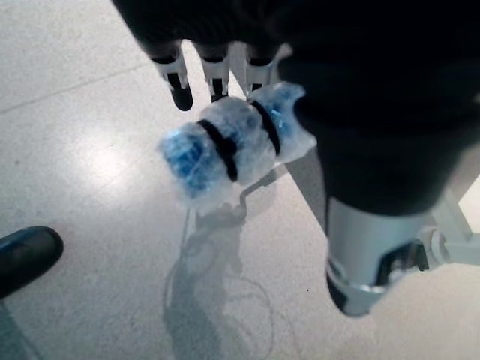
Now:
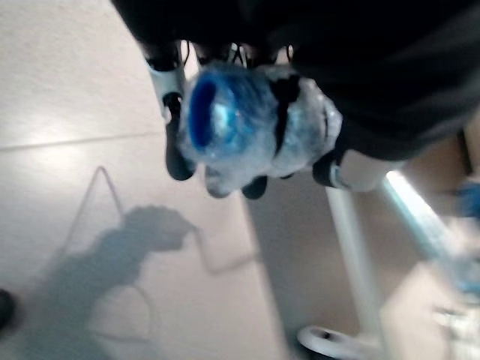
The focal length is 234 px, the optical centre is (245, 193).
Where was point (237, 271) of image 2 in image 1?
[261, 185]
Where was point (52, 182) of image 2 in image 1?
[52, 130]
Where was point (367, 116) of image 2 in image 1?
on the gripper
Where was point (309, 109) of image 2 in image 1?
moved
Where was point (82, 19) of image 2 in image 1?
out of view
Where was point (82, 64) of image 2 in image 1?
[46, 16]
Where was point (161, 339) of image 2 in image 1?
[200, 256]
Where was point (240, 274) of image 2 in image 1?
[265, 187]
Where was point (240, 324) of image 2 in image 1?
[278, 234]
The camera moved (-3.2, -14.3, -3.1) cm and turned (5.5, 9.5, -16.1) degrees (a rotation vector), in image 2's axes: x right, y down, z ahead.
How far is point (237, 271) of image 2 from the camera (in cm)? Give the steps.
Same point in image 1: (261, 185)
Lens distortion: small
With the camera's turn undone = (261, 185) rotated by (-5.5, -9.5, 16.1) degrees = (221, 207)
Parallax in y = 207 - 271 = -64 px
Pixels from centre = 207 - 193 = 14 px
Depth = (focal length * move down - pixels from centre * move ahead) / parallax = (234 * (-14.3) - 14 * (-3.1)) / (-64) = (-3346.2 - (-43.4)) / (-64) = -3302.8 / (-64) = 51.6 cm
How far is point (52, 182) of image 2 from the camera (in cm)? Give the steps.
Same point in image 1: (52, 130)
Lens distortion: small
With the camera's turn undone = (52, 130) rotated by (-5.5, -9.5, 16.1) degrees = (12, 83)
Parallax in y = 83 - 182 = -99 px
Pixels from centre = 83 - 193 = -110 px
Depth = (focal length * move down - pixels from centre * move ahead) / parallax = (234 * (-14.3) - (-110) * (-3.1)) / (-99) = (-3346.2 - 341) / (-99) = -3687.2 / (-99) = 37.2 cm
